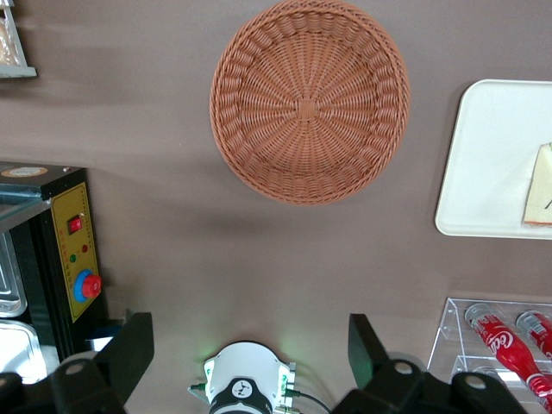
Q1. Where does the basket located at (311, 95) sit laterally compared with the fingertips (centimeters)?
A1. 6.6 cm right

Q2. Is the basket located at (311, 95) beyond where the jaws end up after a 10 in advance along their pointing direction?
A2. yes

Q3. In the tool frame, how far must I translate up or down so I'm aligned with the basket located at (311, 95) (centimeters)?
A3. 17.1 cm up

